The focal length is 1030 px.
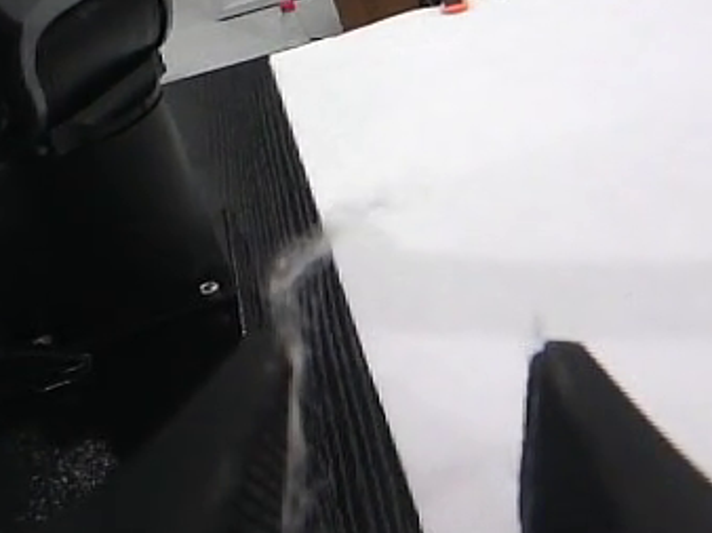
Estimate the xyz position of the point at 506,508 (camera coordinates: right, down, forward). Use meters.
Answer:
(0.047, 0.075, 0.329)

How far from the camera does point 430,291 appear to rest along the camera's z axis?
43.0cm

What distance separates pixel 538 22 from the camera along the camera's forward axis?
63.5 cm

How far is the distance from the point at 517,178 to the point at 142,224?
0.177m

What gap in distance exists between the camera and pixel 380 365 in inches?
15.76

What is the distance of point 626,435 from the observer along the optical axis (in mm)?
95

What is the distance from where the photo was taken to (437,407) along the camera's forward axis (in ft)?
1.226

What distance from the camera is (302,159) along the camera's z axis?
56.2 centimetres

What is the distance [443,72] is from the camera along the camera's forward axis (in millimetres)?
607

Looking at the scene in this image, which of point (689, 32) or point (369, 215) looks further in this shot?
point (689, 32)

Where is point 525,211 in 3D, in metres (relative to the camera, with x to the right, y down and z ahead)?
(0.077, -0.025, 0.461)

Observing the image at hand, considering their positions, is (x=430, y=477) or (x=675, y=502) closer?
(x=675, y=502)

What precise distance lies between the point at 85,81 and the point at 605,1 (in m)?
0.371

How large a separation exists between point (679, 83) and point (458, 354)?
223 mm

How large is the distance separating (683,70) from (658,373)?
0.234 meters

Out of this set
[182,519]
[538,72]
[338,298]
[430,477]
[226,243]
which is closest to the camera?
[182,519]

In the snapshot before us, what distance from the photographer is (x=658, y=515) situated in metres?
0.083

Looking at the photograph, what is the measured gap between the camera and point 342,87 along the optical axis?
628mm

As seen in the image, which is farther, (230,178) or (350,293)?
(230,178)

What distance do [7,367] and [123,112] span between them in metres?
0.111

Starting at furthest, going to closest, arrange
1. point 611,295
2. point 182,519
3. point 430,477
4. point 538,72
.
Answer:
point 538,72 → point 611,295 → point 430,477 → point 182,519

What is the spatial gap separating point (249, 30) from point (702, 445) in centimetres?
224.8

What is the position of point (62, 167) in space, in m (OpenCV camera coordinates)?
(-0.115, -0.039, 0.404)
